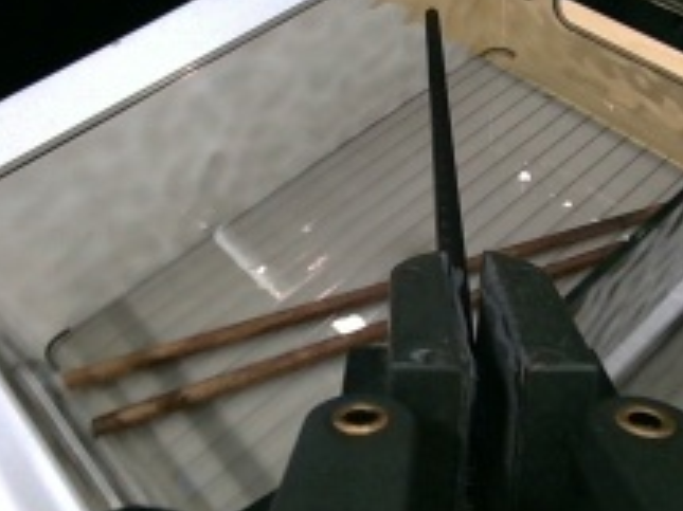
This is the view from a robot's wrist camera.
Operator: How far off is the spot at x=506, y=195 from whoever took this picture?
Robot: ~28.5 cm
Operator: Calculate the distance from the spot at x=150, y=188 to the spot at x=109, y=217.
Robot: ~1.8 cm
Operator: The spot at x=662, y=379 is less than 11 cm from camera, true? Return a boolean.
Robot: False
